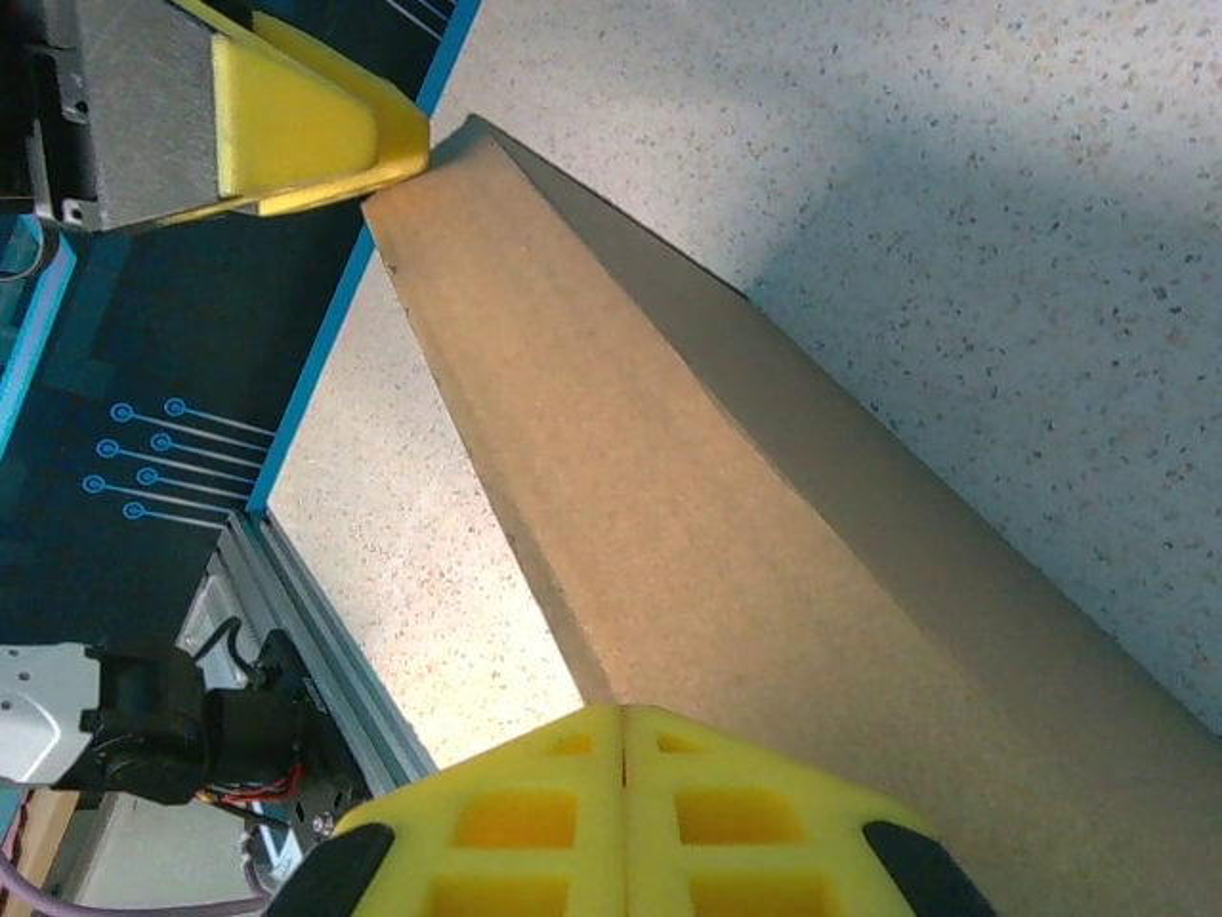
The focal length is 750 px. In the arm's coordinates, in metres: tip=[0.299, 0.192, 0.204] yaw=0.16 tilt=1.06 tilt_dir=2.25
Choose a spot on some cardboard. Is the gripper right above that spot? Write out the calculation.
Cardboard: at (749, 564)
Spot straight below the gripper: (1051, 761)
Gap right in the image: about 0.001 m
Gap up in the image: about 0.029 m
Image right, in the arm's axes = (cos(yaw), sin(yaw)) = (cos(0.16), sin(0.16)) = (0.987, 0.159)
Image up, in the arm's axes = (-sin(yaw), cos(yaw)) = (-0.159, 0.987)
Move = gap right * image right + gap up * image up = 0.001 * (0.987, 0.159) + 0.029 * (-0.159, 0.987) = (-0.004, 0.029) m
New position = tip + move = (0.299, 0.192) + (-0.004, 0.029) = (0.295, 0.221) m
Distance to move = sqrt((-0.004)^2 + 0.029^2) = 0.029 m
Lined up (within 0.02 m)? 0.029 >= 0.02, so no
